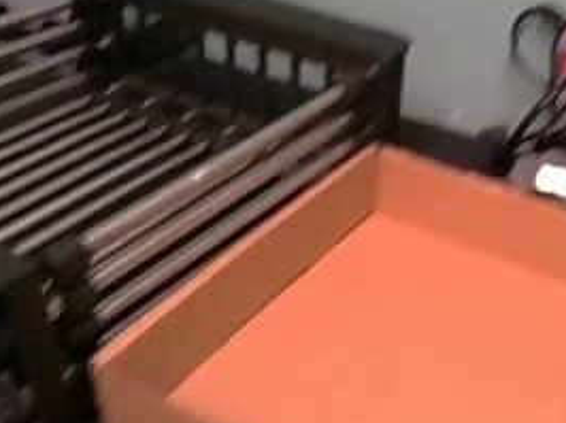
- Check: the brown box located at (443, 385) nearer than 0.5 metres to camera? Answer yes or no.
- yes
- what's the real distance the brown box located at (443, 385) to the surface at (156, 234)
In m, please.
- roughly 0.130 metres
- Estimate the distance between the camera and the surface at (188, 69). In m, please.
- roughly 0.528 metres
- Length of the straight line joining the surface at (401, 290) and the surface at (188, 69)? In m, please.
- roughly 0.211 metres
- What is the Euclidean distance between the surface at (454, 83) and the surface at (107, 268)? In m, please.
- roughly 0.299 metres
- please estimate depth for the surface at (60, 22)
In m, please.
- roughly 0.524 metres
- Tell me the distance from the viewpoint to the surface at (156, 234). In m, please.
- roughly 0.329 metres
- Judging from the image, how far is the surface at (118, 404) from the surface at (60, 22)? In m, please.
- roughly 0.289 metres
